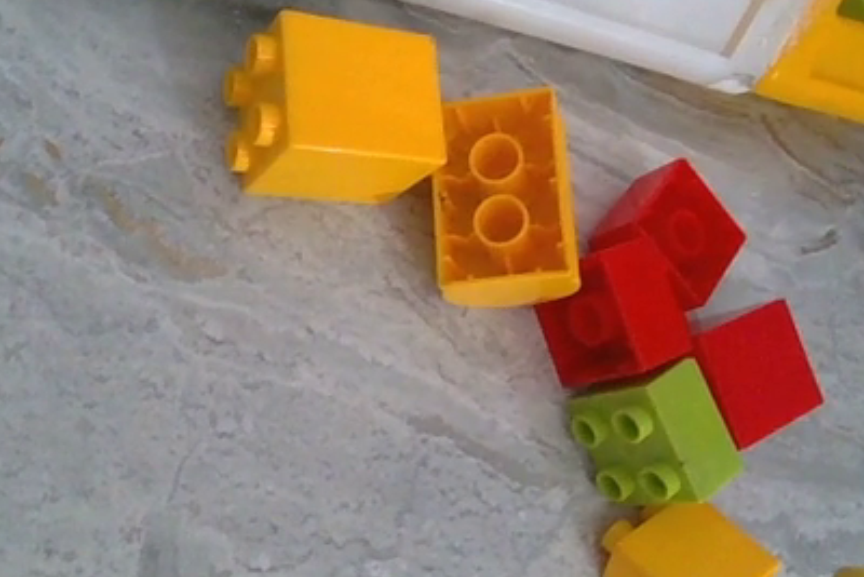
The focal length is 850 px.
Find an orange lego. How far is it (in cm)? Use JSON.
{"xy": [504, 197], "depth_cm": 20.4}
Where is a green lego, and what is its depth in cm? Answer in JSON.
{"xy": [657, 437], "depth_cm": 20.7}
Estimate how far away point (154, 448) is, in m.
0.180
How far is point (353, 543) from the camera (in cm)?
19.6
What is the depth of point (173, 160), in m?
0.196
